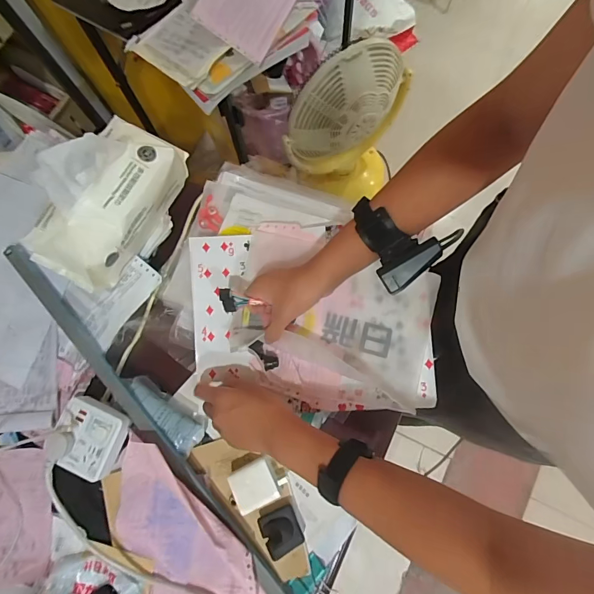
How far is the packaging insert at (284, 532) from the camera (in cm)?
47.9
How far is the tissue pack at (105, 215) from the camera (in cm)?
51.1
